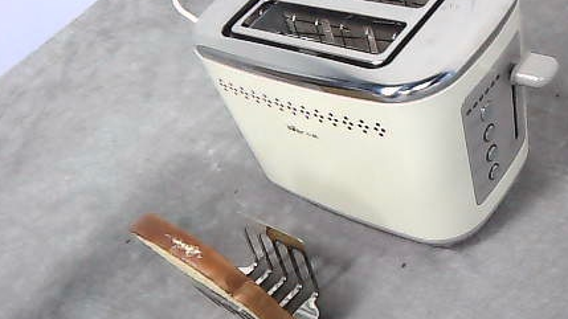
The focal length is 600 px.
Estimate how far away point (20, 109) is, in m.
0.83
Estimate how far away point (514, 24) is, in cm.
40.8
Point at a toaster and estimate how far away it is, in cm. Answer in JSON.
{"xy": [370, 72], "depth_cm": 38.6}
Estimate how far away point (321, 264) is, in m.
0.54
